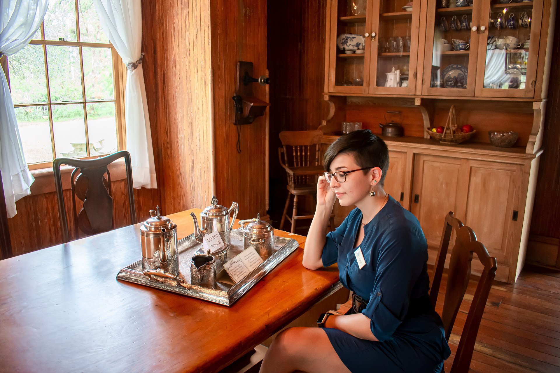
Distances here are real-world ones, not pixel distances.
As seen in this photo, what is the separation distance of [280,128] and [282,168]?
426 mm

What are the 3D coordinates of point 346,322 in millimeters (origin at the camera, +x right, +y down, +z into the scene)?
(219, 449, 1433)

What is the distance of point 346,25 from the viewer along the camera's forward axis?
12.5ft

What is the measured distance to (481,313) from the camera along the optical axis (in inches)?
46.6

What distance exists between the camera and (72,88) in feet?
10.3

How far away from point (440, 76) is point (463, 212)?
1058 mm

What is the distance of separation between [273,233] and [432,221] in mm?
2089

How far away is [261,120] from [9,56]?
1845 millimetres

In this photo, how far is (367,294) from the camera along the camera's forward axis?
1503 mm

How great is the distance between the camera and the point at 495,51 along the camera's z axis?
3.07m

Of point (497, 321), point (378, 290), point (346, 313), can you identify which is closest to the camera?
point (378, 290)

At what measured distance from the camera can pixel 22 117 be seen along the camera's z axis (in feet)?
9.48

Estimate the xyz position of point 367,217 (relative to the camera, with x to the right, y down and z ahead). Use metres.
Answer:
(0.32, 0.11, 1.58)

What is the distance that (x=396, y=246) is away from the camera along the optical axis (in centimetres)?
137

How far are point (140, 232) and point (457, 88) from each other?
2.55m

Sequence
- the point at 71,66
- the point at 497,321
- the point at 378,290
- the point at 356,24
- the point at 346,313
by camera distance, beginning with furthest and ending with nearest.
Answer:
the point at 356,24 > the point at 71,66 > the point at 497,321 > the point at 346,313 > the point at 378,290

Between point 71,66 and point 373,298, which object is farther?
point 71,66

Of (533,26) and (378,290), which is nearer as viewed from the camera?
(378,290)

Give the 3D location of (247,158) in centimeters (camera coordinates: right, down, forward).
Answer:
(-27, -24, 364)

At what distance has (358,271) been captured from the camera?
1.49m

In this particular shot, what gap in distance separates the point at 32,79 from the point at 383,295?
2740mm

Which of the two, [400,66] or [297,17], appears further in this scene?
[297,17]

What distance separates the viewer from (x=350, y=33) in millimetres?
3742
